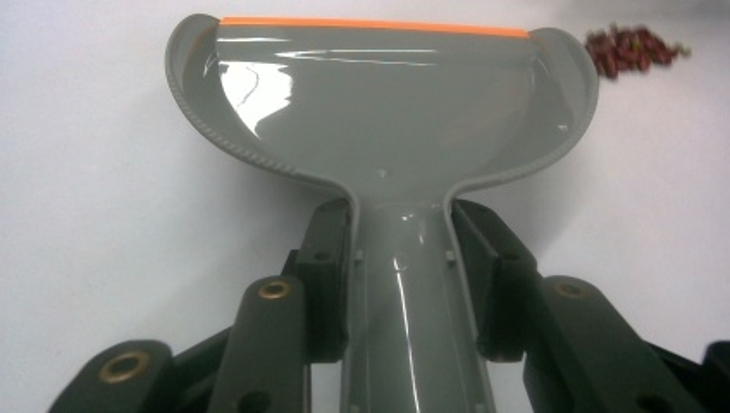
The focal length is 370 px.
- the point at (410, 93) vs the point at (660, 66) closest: the point at (410, 93)
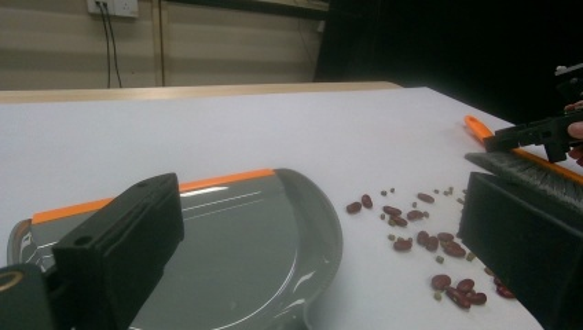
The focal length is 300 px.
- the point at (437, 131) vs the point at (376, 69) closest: the point at (437, 131)
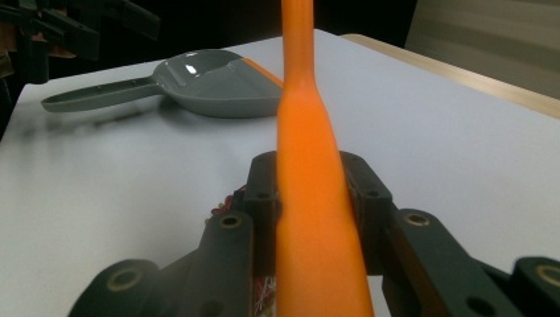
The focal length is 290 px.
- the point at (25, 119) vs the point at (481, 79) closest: the point at (25, 119)
